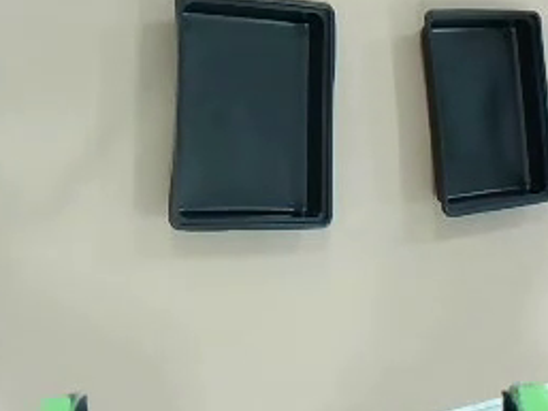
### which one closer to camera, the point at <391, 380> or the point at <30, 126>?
the point at <30, 126>

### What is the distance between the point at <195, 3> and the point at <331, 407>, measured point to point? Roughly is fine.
376 mm

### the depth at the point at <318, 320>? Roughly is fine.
677 mm

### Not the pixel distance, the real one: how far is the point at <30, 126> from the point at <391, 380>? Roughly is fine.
397 mm

